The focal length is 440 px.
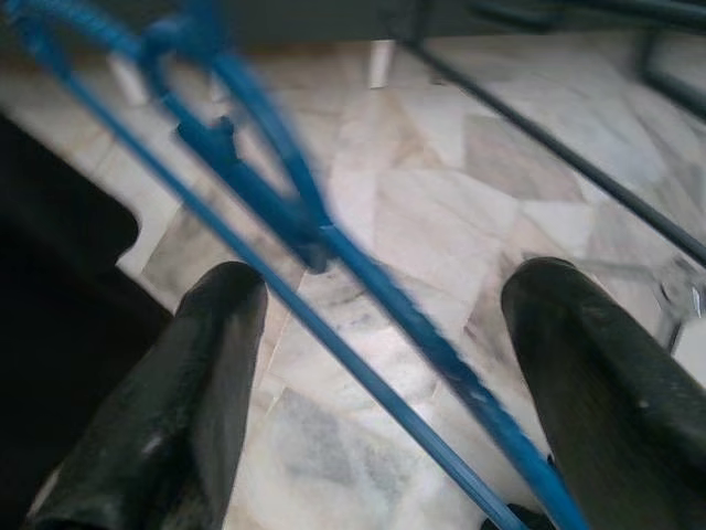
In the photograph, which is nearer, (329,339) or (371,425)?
(329,339)

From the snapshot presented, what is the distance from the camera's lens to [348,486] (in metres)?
0.74

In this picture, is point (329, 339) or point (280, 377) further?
point (280, 377)

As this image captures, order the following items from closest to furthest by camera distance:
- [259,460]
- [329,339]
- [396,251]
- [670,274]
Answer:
[329,339]
[670,274]
[259,460]
[396,251]

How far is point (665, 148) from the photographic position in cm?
112.5

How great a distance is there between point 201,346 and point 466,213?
96.9 cm

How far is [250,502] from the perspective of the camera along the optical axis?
713 mm

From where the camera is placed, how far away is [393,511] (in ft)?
2.38

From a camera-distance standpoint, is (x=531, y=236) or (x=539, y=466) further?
(x=531, y=236)

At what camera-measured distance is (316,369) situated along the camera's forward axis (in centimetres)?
81.4

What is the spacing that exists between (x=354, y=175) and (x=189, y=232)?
378 mm

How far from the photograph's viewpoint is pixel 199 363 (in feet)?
0.21

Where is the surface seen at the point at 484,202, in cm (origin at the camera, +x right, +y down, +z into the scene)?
(29.5, -15.0, 100.4)

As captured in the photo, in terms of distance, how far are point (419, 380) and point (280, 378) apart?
0.26 metres

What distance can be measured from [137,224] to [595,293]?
0.46 m

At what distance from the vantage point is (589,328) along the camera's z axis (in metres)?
0.07

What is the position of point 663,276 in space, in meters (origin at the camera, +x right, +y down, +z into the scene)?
(0.433, 0.010, 0.618)

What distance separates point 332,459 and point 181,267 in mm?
463

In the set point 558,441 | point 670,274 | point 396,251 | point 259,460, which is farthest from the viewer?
point 396,251

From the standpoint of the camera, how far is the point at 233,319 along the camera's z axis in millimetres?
78

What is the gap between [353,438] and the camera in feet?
2.52

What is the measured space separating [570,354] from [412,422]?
107 millimetres

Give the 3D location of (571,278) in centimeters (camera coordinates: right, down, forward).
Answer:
(4.3, 0.2, 8.7)
